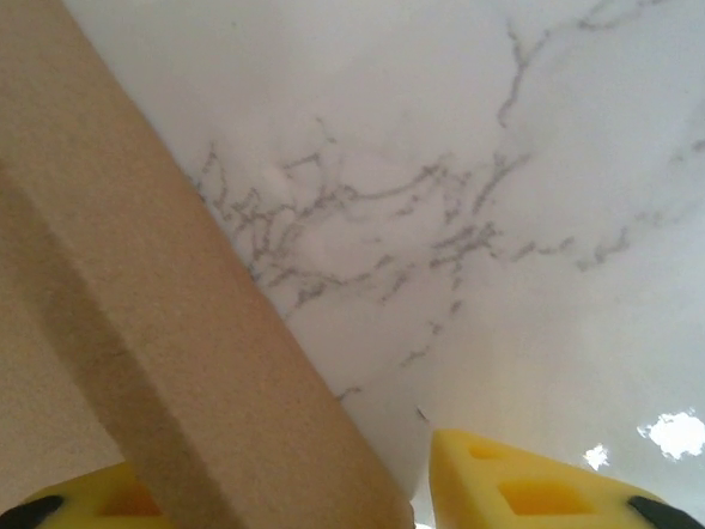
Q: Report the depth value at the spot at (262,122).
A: roughly 9.9 centimetres
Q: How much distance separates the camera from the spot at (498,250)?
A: roughly 9.5 centimetres
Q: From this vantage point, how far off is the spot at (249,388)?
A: roughly 7.0 centimetres
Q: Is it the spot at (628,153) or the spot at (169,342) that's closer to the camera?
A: the spot at (169,342)
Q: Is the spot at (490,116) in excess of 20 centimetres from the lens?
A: no
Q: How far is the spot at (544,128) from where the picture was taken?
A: roughly 9.2 centimetres
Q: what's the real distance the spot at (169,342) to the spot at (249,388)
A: roughly 1.6 centimetres
